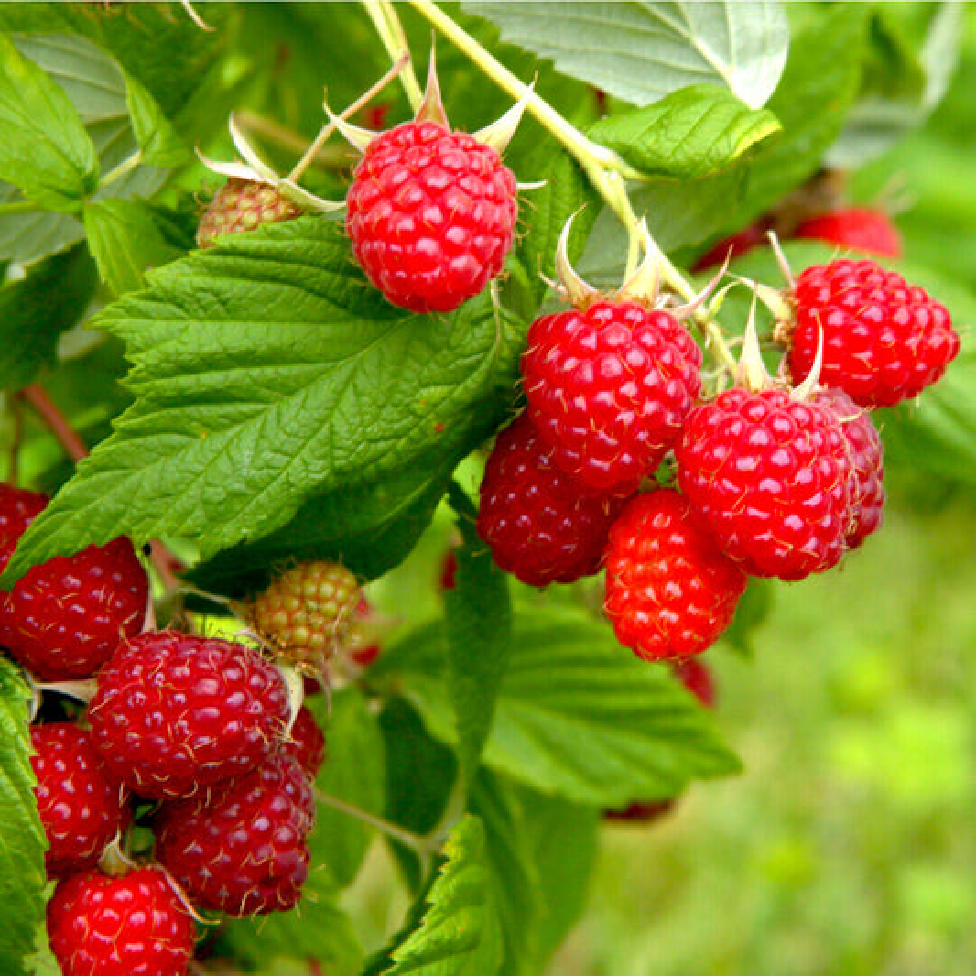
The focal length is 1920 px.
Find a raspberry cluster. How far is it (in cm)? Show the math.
Location: (709, 447)
Endpoints: (489, 546), (954, 337)
Size in the image = sqrt((954 - 489)**2 + (546 - 337)**2) = 510 px
True size ~ 5.3 cm
Depth = focal length * true size / size in the image = 1920 * 5.3 / 510 = 20.0 cm
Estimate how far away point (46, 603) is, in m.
0.20
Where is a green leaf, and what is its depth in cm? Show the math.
Location: (570, 713)
Endpoints: (383, 654), (738, 764)
Size in the image = sqrt((738 - 383)**2 + (764 - 654)**2) = 372 px
True size ~ 5.9 cm
Depth = focal length * true size / size in the image = 1920 * 5.9 / 372 = 30.5 cm
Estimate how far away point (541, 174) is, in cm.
21.1
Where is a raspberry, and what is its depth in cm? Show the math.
Location: (185, 713)
Endpoints: (92, 727), (286, 696)
Size in the image = sqrt((286 - 92)**2 + (727 - 696)**2) = 196 px
True size ~ 2.0 cm
Depth = focal length * true size / size in the image = 1920 * 2.0 / 196 = 19.6 cm
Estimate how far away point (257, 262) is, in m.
0.20
